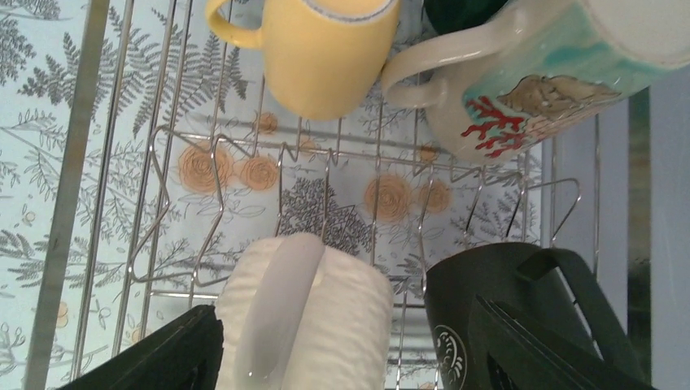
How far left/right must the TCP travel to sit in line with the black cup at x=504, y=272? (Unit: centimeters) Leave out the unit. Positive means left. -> -8.2
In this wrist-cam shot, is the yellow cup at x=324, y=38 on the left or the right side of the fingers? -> left
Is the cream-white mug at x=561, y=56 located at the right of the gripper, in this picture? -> yep
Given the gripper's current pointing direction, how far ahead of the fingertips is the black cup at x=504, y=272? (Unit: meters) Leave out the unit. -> 0.085
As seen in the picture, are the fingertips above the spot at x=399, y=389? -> yep
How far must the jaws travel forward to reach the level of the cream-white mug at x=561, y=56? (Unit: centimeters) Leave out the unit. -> 10.2
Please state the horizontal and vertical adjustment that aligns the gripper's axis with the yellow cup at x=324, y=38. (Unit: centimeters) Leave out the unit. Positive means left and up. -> [1.6, 6.9]
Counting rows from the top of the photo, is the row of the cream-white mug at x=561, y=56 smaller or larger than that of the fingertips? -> smaller
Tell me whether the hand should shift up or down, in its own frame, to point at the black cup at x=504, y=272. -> down
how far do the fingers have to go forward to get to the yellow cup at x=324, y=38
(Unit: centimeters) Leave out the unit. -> 11.5
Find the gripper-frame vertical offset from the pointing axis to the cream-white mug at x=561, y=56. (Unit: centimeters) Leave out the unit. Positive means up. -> 6.2
